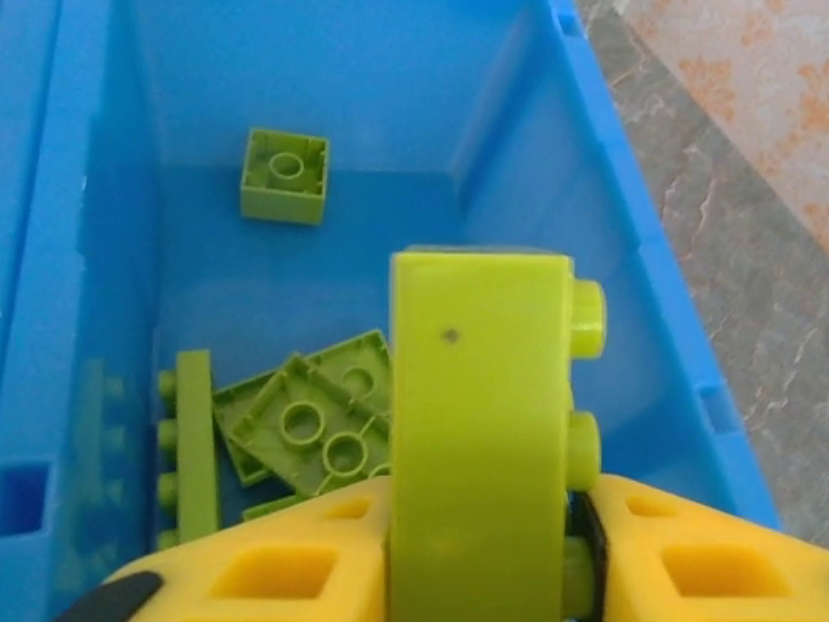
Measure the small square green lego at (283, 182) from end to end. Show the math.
True size ≈ 3.6 cm
Endpoints: (279, 219), (290, 134)
Size in pixels = sqrt((290 - 279)^2 + (219 - 134)^2) = 86 px
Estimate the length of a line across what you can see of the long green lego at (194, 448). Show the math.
True size ≈ 1.6 cm
Endpoints: (162, 449), (213, 448)
Size in pixels = sqrt((213 - 162)^2 + (449 - 448)^2) = 51 px
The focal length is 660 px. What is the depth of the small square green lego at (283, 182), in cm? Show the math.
Depth = focal length * true size / size in pixels = 660 * 3.6 / 86 = 27.6 cm
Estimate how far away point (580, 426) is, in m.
0.076
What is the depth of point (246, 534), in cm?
7.1
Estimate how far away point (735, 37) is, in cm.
44.9
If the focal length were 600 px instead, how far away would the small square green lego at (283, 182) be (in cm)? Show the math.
Depth = focal length * true size / size in pixels = 600 * 3.6 / 86 = 25.1 cm
